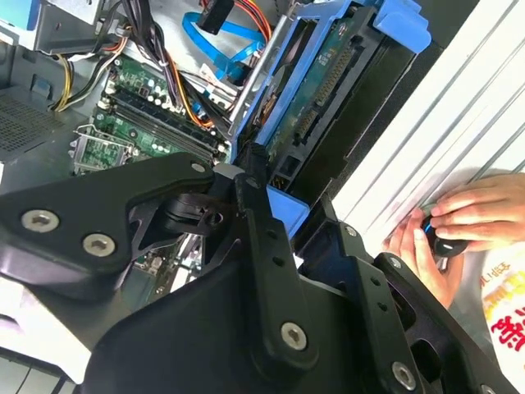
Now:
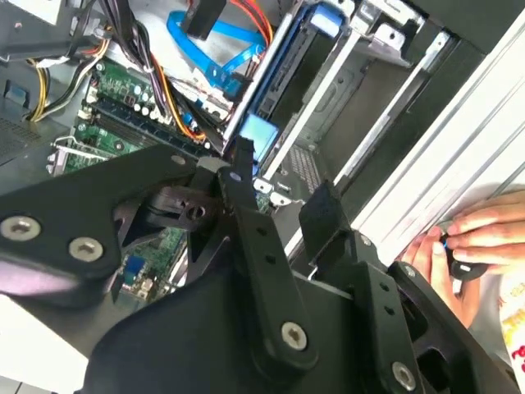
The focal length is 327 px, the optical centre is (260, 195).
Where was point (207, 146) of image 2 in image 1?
[213, 133]
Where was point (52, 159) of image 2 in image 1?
[74, 145]
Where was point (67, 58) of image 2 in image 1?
[93, 54]
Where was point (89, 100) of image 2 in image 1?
[108, 91]
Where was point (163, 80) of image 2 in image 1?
[176, 73]
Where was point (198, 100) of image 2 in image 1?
[205, 91]
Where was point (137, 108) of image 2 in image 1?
[150, 99]
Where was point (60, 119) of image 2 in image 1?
[80, 109]
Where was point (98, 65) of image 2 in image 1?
[116, 60]
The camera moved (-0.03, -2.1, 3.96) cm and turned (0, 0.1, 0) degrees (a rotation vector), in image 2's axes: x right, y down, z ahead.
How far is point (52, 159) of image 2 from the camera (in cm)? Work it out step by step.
Match in image 1: (74, 145)
Lens distortion: small
Without the rotation = (74, 145) rotated by (0, -0.1, 0) degrees = (73, 145)
Shift in x = 73 − 52 = 21 px
Pixels from centre = 73 − 260 = -187 px
Depth = (focal length × move right − pixels from centre × move ahead) / shift = (327 × (-0.03) − (-187) × 3.96) / 21 = (-9.81 − (-740.52)) / 21 = 730.71 / 21 = 34.8 cm
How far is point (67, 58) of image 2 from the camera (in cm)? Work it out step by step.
Match in image 1: (93, 54)
Lens distortion: small
Without the rotation = (93, 54) rotated by (0, -0.1, 0) degrees = (92, 54)
Shift in x = 92 − 67 = 25 px
Pixels from centre = 92 − 260 = -168 px
Depth = (focal length × move right − pixels from centre × move ahead) / shift = (327 × (-0.03) − (-168) × 3.96) / 25 = (-9.81 − (-665.28)) / 25 = 655.47 / 25 = 26.2 cm
